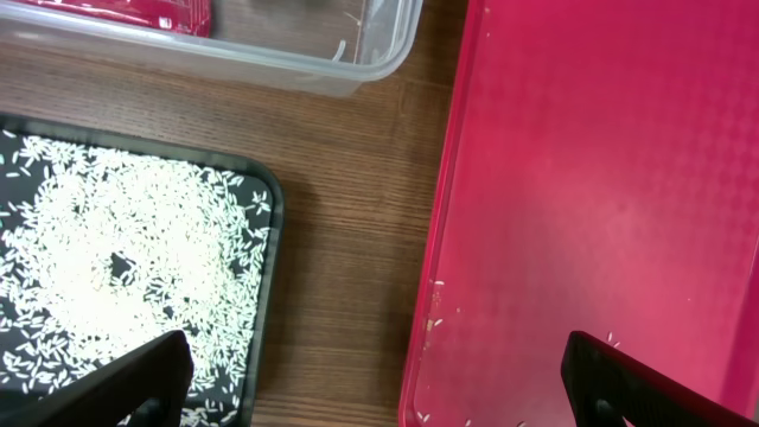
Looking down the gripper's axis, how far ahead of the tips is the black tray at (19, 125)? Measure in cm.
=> Something like 13.9 cm.
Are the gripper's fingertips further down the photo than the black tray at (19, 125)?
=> Yes.
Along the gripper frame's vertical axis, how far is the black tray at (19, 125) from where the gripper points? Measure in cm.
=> The up/down move of the end effector in its own frame that lines it up with the black tray at (19, 125) is 2.4 cm up.
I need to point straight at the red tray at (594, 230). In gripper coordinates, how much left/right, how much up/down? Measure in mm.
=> The alignment correction needed for the red tray at (594, 230) in the end effector's frame is 160 mm right and 64 mm down.
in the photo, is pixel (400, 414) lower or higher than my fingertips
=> Pixel (400, 414) is lower in the photo.
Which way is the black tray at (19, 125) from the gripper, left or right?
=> Left.
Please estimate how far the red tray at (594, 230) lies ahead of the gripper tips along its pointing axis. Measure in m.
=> The red tray at (594, 230) is 0.181 m ahead.
